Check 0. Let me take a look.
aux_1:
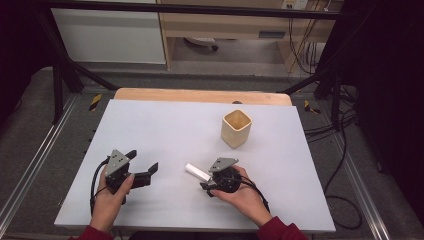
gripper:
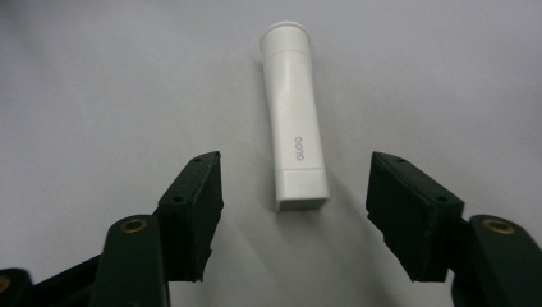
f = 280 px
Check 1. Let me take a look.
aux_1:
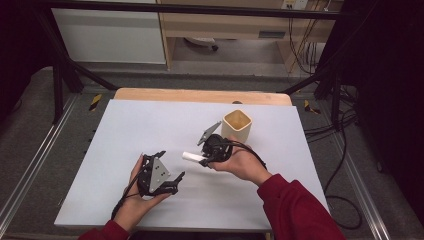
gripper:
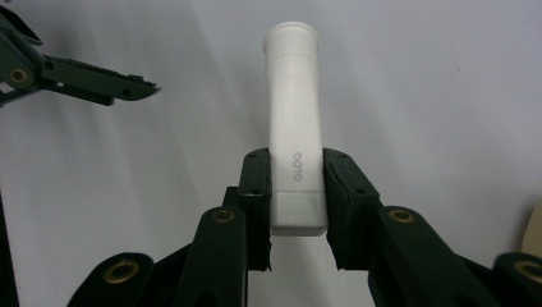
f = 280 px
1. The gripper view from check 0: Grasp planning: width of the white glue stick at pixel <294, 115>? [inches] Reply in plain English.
Somewhere near 0.8 inches.
